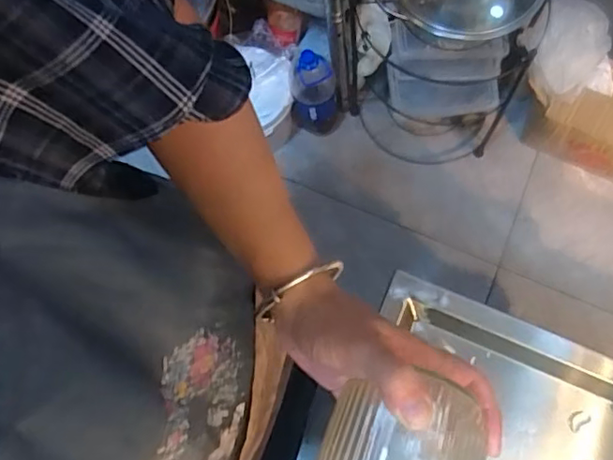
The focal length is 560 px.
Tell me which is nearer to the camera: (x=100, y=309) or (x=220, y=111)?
(x=220, y=111)

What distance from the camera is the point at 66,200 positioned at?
0.796 feet

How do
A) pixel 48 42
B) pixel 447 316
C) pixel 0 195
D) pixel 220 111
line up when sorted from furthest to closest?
pixel 447 316
pixel 220 111
pixel 0 195
pixel 48 42

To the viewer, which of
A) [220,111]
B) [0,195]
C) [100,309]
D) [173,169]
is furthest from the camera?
[173,169]

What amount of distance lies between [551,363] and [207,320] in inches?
11.95

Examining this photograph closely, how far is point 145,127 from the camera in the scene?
0.730 ft

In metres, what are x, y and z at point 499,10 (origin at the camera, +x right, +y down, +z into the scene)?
(0.371, -0.422, 0.996)

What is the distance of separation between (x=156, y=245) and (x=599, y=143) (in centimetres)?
106.2

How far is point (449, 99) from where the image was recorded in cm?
110.6

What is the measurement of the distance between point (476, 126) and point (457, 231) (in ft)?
0.845

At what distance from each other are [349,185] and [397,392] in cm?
107.6

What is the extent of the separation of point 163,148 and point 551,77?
3.001 ft

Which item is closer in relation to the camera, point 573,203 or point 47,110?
point 47,110

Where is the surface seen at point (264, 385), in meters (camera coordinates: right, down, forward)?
(-0.031, 0.124, 0.477)

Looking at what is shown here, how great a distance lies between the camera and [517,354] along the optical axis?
0.489m

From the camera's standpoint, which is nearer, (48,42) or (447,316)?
(48,42)

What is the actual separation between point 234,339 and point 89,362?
0.569 feet

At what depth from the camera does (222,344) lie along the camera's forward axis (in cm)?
38.8

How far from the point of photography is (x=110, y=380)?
25.5cm

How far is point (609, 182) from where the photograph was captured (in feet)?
4.091

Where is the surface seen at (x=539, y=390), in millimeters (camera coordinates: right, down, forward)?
(204, 138, 484)

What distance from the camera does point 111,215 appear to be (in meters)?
0.275

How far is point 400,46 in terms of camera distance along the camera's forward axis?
104.0 cm
